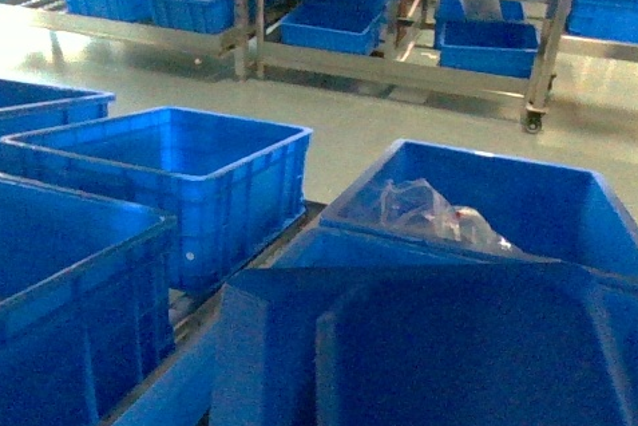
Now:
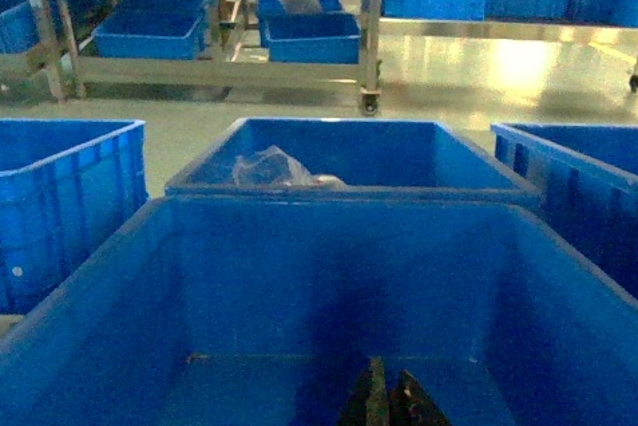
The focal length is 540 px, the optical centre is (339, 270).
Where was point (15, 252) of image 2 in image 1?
[191, 241]
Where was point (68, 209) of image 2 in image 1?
[237, 209]
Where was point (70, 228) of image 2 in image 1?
[235, 224]
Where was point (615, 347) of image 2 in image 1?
out of view
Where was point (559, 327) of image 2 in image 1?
out of view
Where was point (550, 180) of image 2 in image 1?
out of view
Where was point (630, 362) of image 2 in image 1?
out of view
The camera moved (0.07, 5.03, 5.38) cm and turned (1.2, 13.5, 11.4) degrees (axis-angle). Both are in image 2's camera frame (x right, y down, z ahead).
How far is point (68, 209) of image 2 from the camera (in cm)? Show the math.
Match in image 1: (237, 209)
Lens distortion: small
With the camera's turn undone = (237, 209) rotated by (-1.2, -13.5, -11.4) degrees = (87, 252)
Shift in y = 252 - 209 = 43 px
Pixels from centre = 252 - 270 = -18 px
Depth = (focal length × move down - pixels from centre × move ahead) / shift = (540 × 5.03 - (-18) × 5.38) / 43 = (2716.2 - (-96.84)) / 43 = 2813.04 / 43 = 65.4 cm
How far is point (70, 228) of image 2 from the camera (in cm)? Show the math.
Match in image 1: (235, 224)
Lens distortion: small
With the camera's turn undone = (235, 224) rotated by (-1.2, -13.5, -11.4) degrees = (88, 269)
Shift in y = 269 - 228 = 41 px
Pixels from centre = 269 - 270 = -1 px
Depth = (focal length × move down - pixels from centre × move ahead) / shift = (540 × 5.03 - (-1) × 5.38) / 41 = (2716.2 - (-5.38)) / 41 = 2721.58 / 41 = 66.4 cm
